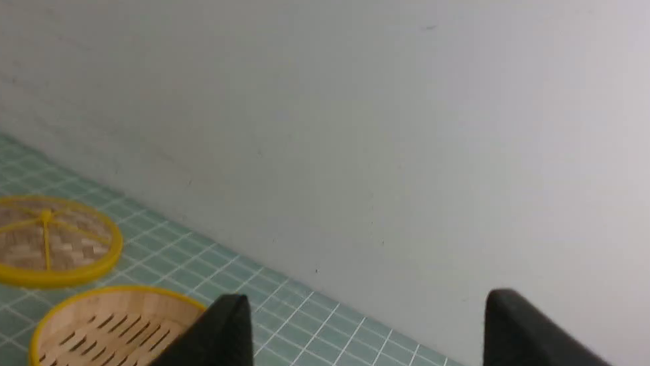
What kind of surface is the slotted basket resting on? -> A surface with a tile-like grid
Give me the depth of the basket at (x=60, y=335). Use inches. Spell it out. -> twenty-eight inches
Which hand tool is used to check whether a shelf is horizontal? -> A spirit level
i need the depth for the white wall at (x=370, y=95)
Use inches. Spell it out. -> thirty-five inches
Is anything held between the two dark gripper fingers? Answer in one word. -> No
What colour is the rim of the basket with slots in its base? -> The rim is yellow.
